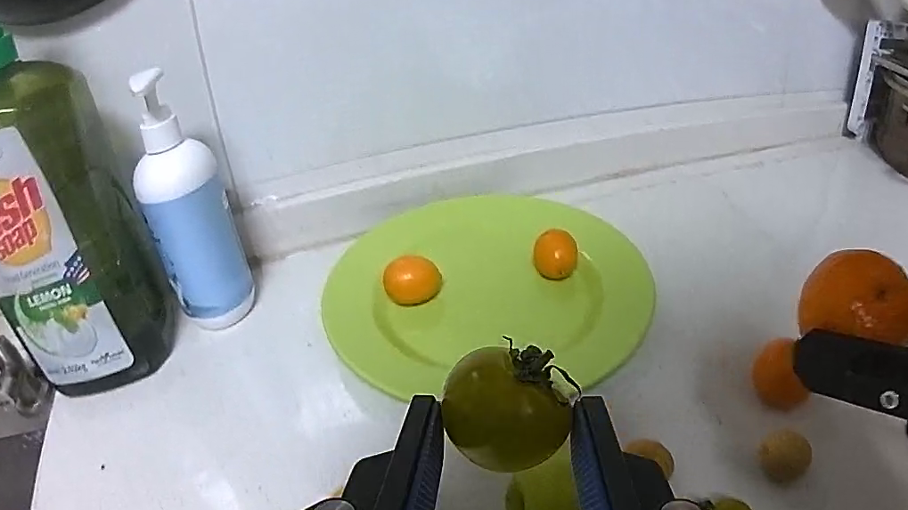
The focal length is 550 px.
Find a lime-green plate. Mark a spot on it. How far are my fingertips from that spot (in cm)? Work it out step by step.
Where the fingertips would meet: at (504, 415), depth ≈ 13.1 cm
Lime-green plate: at (593, 316), depth ≈ 35.2 cm
Ahead = object depth - fingertip depth = 35.2 - 13.1 = 22.1 cm
Right of the fingertips ≈ 5.7 cm
Down from the fingertips ≈ -0.7 cm
Distance = √(ahead² + right² + down²) = √(22.1² + 5.7² + (-0.7)²) = 22.8 cm
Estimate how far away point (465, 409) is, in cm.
11.6
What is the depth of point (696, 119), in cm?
52.8
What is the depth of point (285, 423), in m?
0.296
